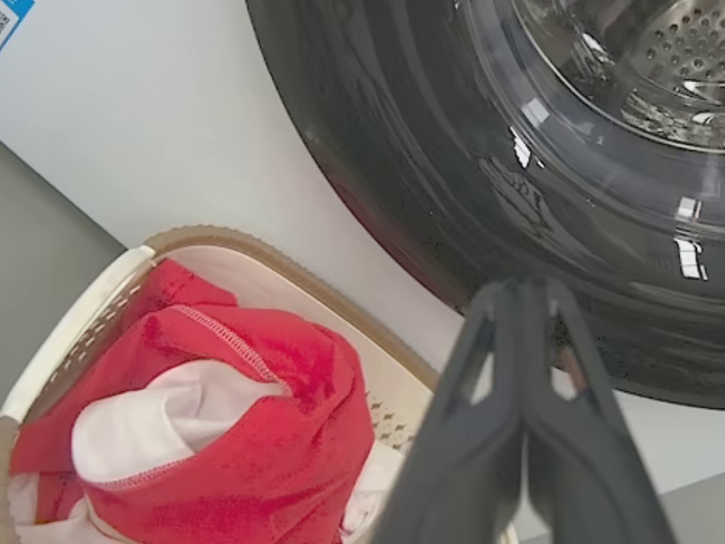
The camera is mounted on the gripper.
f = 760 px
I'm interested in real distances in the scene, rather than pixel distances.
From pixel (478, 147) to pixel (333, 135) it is 0.074 meters.
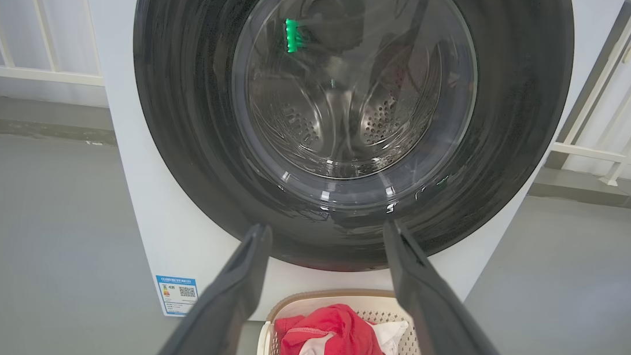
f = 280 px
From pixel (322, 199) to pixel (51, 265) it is 0.621 meters.
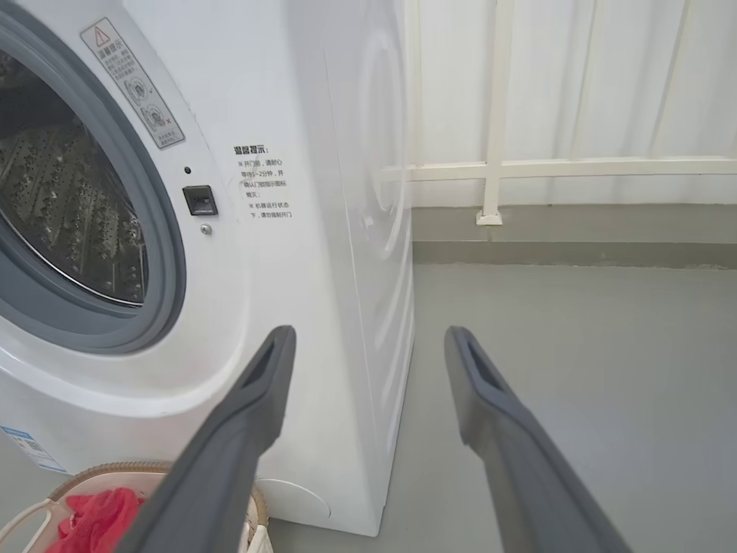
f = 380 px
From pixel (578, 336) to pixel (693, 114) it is 0.609 meters.
